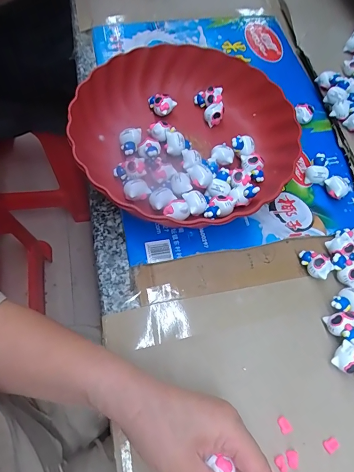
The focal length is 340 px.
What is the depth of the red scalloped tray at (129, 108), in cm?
38.9
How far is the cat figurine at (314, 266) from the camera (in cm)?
35.0
